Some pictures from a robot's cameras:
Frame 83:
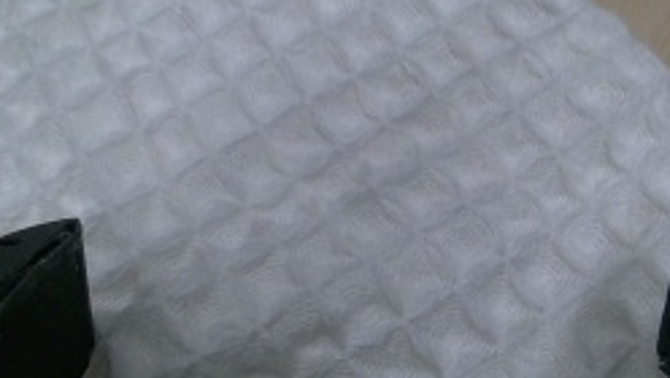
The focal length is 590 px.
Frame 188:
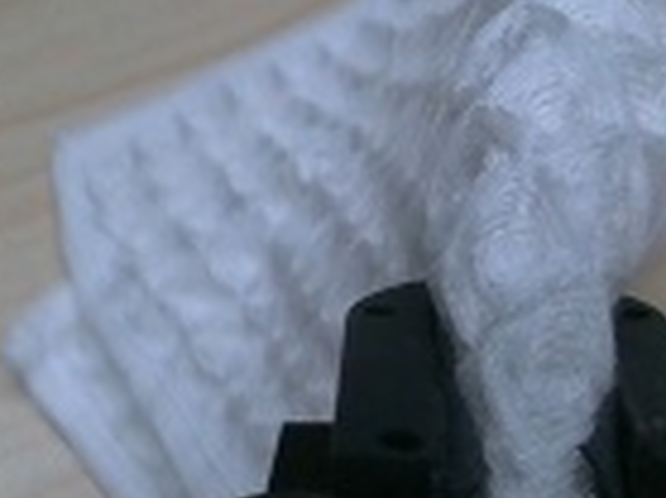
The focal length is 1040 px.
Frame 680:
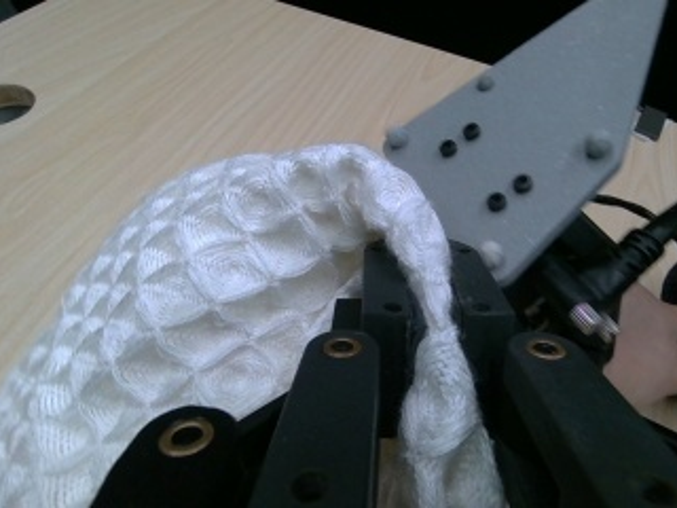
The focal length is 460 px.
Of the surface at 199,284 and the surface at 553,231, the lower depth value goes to the surface at 553,231.
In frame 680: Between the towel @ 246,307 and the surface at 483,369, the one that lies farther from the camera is the towel @ 246,307.
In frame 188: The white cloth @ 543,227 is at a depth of 98 millimeters.
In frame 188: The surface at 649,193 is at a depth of 122 millimeters.
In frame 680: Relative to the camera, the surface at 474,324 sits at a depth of 78 millimeters.
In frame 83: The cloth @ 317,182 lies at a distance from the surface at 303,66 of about 28 millimeters.
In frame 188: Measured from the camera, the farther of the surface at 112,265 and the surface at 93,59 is the surface at 93,59.
